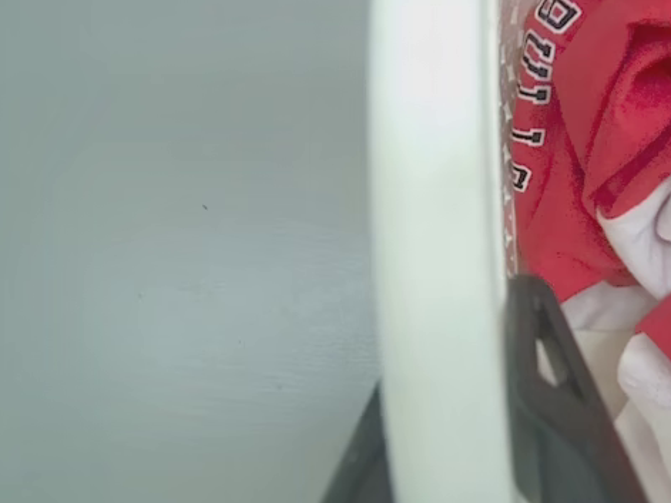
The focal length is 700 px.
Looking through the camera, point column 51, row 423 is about 0.31 m away.
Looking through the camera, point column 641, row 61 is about 0.15 m away.
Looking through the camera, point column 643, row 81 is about 0.16 m away.
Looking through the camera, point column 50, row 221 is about 0.31 m away.
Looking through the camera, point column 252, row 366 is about 0.31 m away.
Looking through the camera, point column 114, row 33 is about 0.31 m away.
